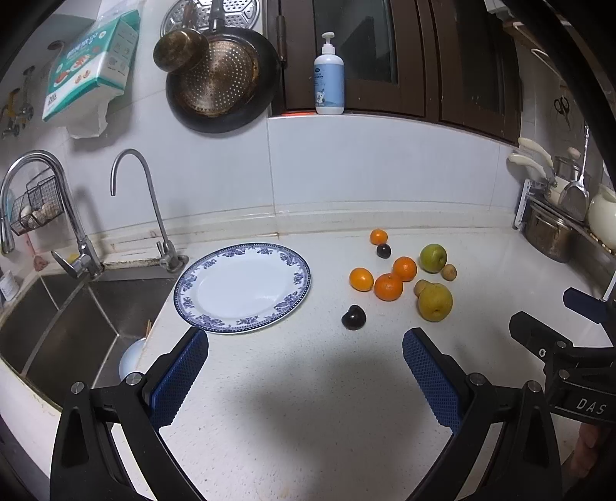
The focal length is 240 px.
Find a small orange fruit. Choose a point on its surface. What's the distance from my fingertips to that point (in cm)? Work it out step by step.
Where the fingertips would meet: at (304, 323), depth ≈ 13.1 cm
Small orange fruit: at (388, 286), depth ≈ 30.8 cm
Forward = object depth − fingertip depth = 30.8 − 13.1 = 17.7 cm
Right of the fingertips ≈ 11.4 cm
Down from the fingertips ≈ -0.2 cm
Total distance = √(forward² + right² + down²) = √(17.7² + 11.4² + (-0.2)²) = 21.1 cm
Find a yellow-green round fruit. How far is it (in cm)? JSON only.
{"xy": [435, 303], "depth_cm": 26.1}
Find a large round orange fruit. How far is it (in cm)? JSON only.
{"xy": [405, 266], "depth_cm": 34.1}
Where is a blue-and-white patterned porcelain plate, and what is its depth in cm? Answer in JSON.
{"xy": [242, 288], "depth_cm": 35.5}
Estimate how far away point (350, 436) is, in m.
0.169
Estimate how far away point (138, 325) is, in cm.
48.5
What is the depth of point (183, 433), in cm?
16.4
